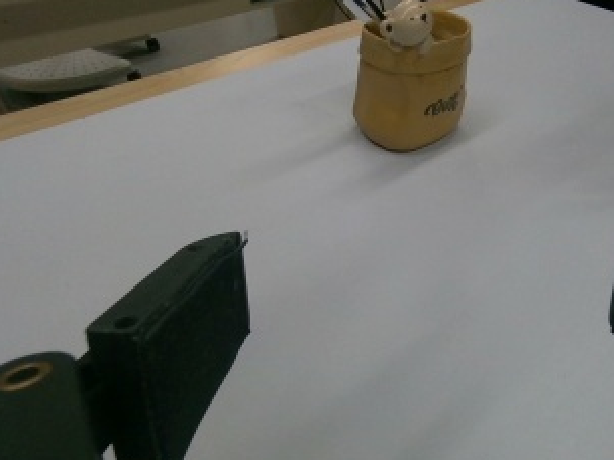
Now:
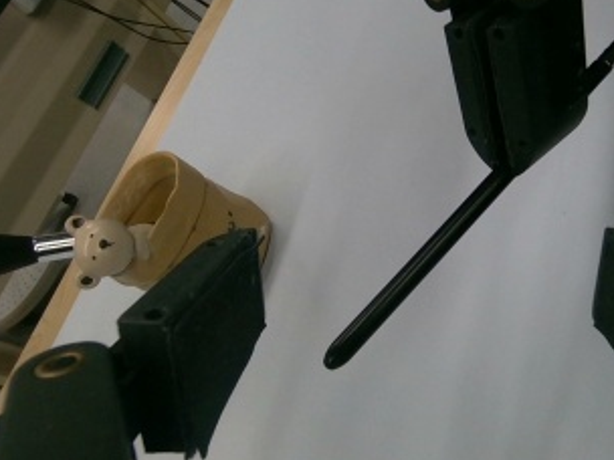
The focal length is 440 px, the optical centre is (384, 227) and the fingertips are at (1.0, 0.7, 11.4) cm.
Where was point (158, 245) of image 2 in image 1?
[431, 54]
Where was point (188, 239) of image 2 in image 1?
[440, 71]
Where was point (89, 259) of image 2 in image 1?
[407, 18]
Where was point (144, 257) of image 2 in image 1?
[421, 52]
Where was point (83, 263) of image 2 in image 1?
[397, 17]
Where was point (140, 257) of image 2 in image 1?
[420, 49]
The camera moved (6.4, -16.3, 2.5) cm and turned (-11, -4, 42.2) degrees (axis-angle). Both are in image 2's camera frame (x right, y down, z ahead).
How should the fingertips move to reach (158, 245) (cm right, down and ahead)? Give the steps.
In image 1: (431, 54)
Lens distortion: small
Corrected for the turn = (431, 54) rotated by (11, 4, -42.2) degrees = (292, -41)
Disparity in y = -41 - 245 = -286 px
Pixels from centre = -41 - 227 = -268 px
Depth = (focal length * move down - pixels from centre * move ahead) / disparity = (440 * (-16.3) - (-268) * 2.5) / (-286) = (-7172 - (-670)) / (-286) = -6502 / (-286) = 22.7 cm
Right of the camera = (x - centre x) * depth / focal length = (158 - 384) * 22.7 / 440 = -11.7 cm
Down from the camera = (y - centre y) * depth / focal length = (245 - 227) * 22.7 / 440 = 0.9 cm
Offset = (right, down, depth) - fingertips = (-11.7, 0.9, 22.7) - (1.0, 0.7, 11.4) = (-12.7, 0.2, 11.3) cm
Would closing now pinch that exact spot? no
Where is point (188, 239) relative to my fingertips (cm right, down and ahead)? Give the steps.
In image 1: (440, 71)
Lens distortion: small
Corrected for the turn = (440, 71) rotated by (11, 4, -42.2) degrees = (312, -34)
Disparity in y = -34 - 239 = -273 px
Pixels from centre = -34 - 227 = -261 px
Depth = (focal length * move down - pixels from centre * move ahead) / disparity = (440 * (-16.3) - (-261) * 2.5) / (-273) = (-7172 - (-652.5)) / (-273) = -6519.5 / (-273) = 23.9 cm
Right of the camera = (x - centre x) * depth / focal length = (188 - 384) * 23.9 / 440 = -10.6 cm
Down from the camera = (y - centre y) * depth / focal length = (239 - 227) * 23.9 / 440 = 0.7 cm
Offset = (right, down, depth) - fingertips = (-10.6, 0.7, 23.9) - (1.0, 0.7, 11.4) = (-11.6, 0.0, 12.5) cm
Would closing now pinch that exact spot? no
